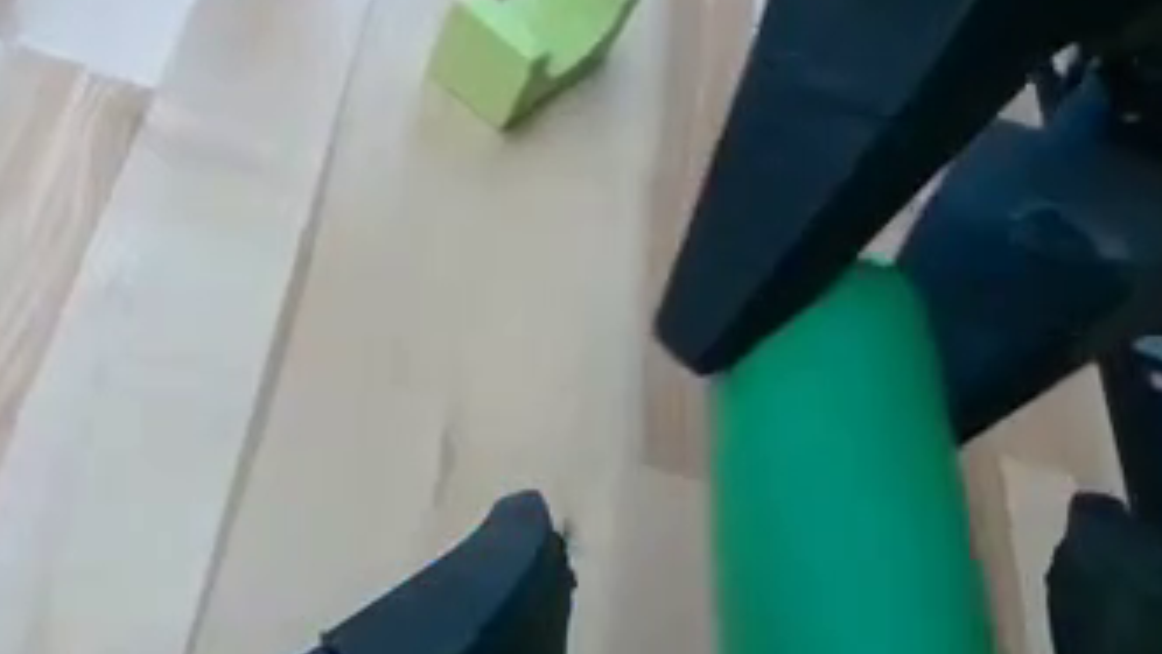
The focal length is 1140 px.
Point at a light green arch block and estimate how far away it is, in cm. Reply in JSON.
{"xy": [530, 33], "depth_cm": 32.4}
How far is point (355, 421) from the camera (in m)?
0.27
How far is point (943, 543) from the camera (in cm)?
12.3
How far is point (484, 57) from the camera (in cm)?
32.4
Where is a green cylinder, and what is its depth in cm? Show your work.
Pixel: (855, 561)
Edges: (710, 571), (968, 524)
Span in the image = sqrt((968 - 710)**2 + (571 - 524)**2) = 262 px
Actual span ~ 2.9 cm
Depth = focal length * actual span / span in the image = 1140 * 2.9 / 262 = 12.6 cm
